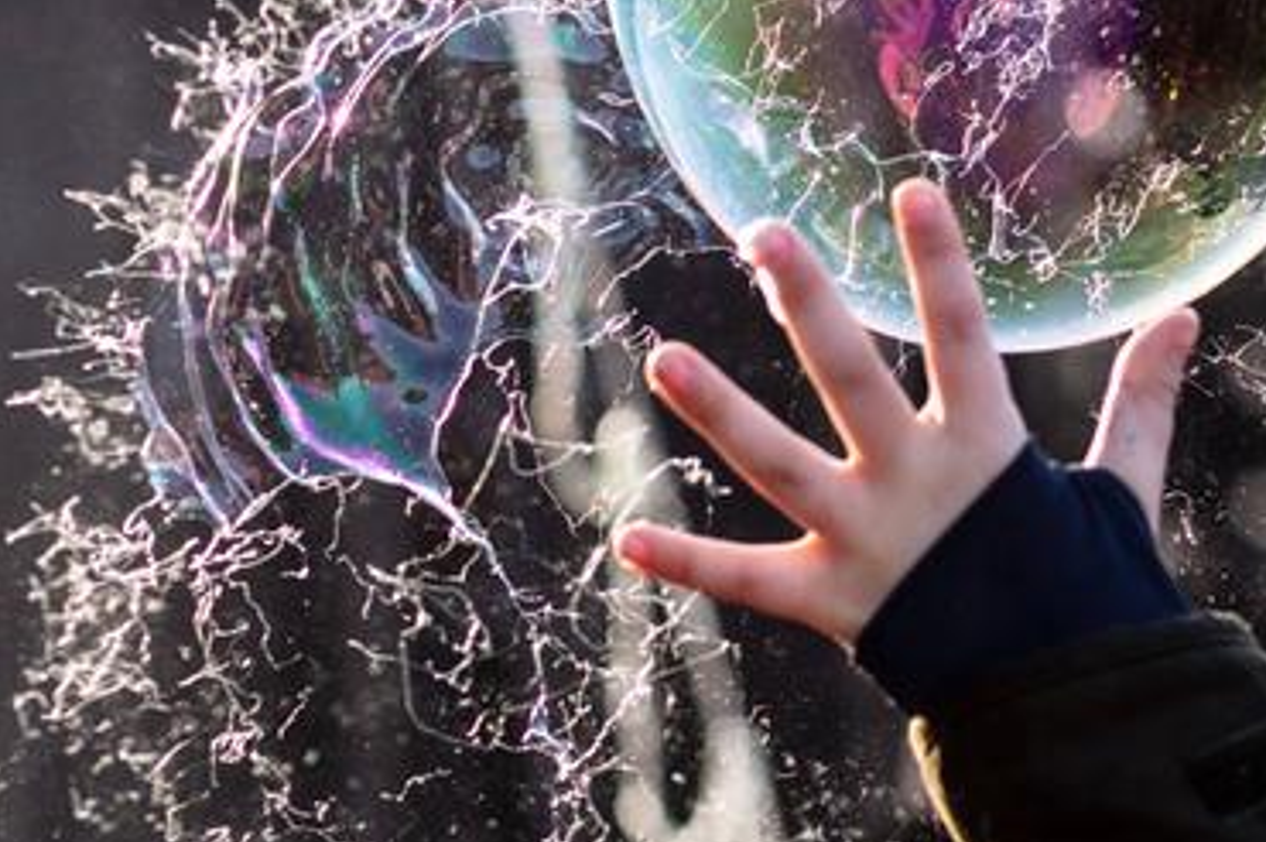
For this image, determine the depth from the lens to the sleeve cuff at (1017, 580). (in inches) Roughly 39 in from the viewpoint.
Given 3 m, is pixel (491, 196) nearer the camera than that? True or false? true
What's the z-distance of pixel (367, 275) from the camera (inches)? Roughly 51 in.
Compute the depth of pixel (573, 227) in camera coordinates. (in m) It's 1.34 m away.
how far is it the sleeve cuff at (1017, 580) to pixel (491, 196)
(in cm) They're about 36 cm apart.
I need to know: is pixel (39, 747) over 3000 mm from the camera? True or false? false
